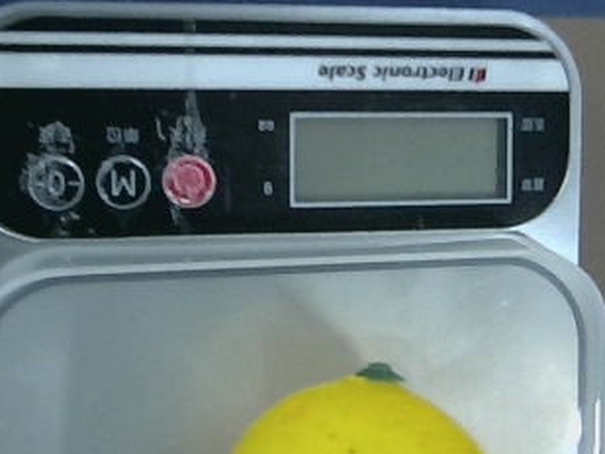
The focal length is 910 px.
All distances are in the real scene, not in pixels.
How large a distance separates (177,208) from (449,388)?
75 millimetres

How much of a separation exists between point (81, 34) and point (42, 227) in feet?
0.143

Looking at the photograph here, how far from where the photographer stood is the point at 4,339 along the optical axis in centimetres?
19.1

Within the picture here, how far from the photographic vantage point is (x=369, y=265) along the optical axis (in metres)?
0.206

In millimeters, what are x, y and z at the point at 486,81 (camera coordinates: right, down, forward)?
(44, -35, 218)

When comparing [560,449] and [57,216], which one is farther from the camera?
[560,449]

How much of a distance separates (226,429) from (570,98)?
114 millimetres

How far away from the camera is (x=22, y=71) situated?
7.65 inches

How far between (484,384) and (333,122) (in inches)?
2.74

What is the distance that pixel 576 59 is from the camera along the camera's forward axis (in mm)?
241

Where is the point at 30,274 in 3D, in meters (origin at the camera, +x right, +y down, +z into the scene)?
(-0.057, 0.010, 0.191)

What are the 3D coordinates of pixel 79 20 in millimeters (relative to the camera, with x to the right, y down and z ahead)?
(-49, -45, 196)

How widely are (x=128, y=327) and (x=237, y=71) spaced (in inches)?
2.43

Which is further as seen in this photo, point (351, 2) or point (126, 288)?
point (351, 2)

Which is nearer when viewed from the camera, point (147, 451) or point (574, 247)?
point (147, 451)

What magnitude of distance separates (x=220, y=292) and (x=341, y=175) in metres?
0.040

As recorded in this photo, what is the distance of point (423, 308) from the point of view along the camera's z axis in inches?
8.28

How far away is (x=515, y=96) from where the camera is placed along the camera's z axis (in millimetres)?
221

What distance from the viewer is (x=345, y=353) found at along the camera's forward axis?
0.207 m

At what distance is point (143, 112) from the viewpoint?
20.1 cm

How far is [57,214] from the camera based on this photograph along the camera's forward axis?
200mm
